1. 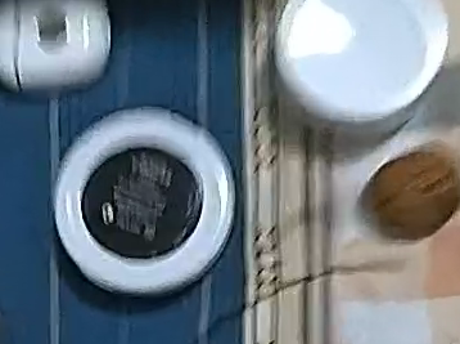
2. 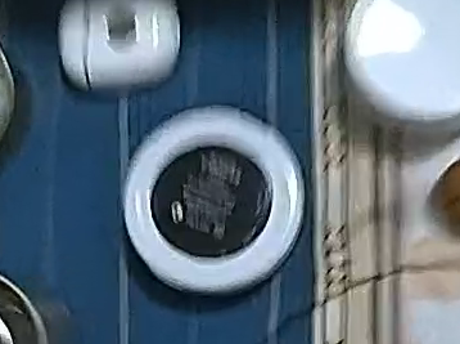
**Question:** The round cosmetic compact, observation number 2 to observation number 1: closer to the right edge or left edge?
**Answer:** Left edge.

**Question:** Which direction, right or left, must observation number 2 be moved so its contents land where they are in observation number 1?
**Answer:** Left.

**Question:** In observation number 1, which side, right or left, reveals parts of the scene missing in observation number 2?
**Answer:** Right.

